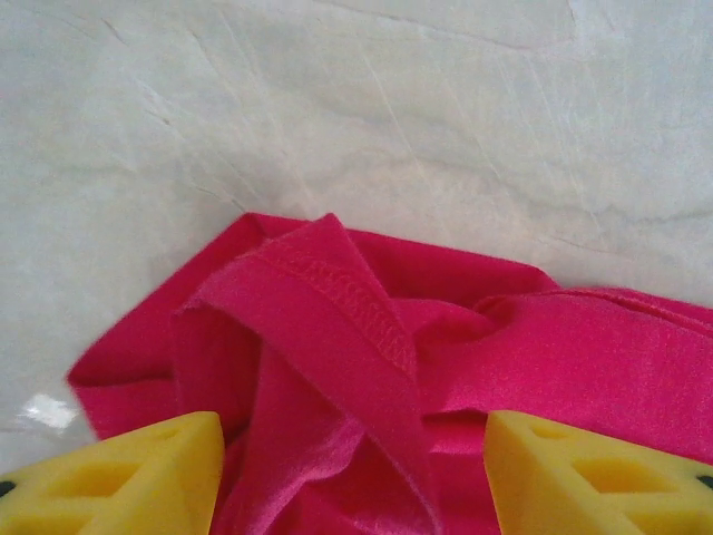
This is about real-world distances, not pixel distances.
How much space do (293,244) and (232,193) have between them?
1.57 inches

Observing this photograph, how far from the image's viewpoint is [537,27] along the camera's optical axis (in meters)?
0.155

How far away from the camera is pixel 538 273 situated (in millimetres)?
167

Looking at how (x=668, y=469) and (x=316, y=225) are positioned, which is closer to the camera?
(x=668, y=469)

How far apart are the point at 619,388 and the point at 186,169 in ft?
0.500

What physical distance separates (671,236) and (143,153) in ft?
0.689

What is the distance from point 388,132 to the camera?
148mm

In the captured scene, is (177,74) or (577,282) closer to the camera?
(177,74)

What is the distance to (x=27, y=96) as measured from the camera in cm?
12.0

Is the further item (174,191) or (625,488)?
(174,191)

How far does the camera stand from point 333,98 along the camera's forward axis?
0.463ft

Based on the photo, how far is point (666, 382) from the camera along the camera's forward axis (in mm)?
144

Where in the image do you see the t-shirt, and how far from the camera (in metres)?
(345, 334), 0.098 metres

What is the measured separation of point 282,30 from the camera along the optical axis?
0.134 metres

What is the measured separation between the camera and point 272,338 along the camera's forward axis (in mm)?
98

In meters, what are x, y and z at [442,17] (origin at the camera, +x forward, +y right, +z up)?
(0.146, 0.031, 0.085)

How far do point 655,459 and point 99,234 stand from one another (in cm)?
14.4

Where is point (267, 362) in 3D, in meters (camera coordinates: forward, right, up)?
(0.104, -0.020, -0.022)
